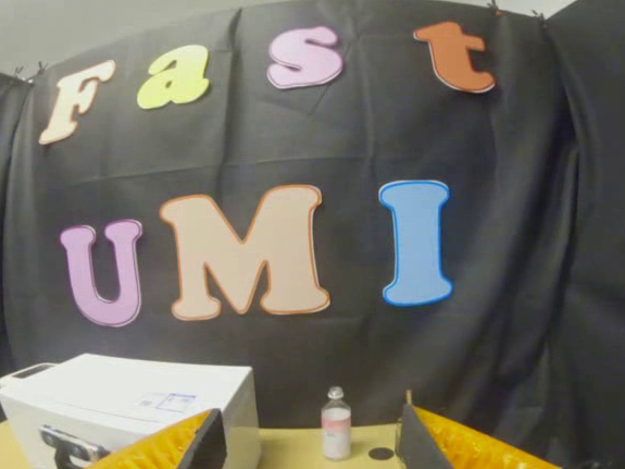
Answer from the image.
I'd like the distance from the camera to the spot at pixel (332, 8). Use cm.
80.0 centimeters
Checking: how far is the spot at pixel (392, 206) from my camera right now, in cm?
72.5 centimeters
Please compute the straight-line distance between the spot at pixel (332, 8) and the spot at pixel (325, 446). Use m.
1.244 meters
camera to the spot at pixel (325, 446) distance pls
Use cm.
57.8 centimeters
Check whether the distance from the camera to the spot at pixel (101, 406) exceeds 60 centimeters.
Nope
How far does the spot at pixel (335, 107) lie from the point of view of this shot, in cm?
75.6 centimeters
